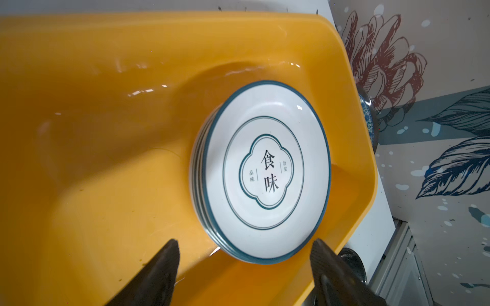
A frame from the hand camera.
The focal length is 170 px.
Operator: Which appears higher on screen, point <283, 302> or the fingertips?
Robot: The fingertips.
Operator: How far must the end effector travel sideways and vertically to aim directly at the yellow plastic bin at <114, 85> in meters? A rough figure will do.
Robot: 0.11 m to the left, then 0.07 m up.
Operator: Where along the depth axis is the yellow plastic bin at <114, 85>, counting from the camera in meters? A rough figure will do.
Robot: Approximately 0.14 m.
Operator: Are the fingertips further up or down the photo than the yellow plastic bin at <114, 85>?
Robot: Down.
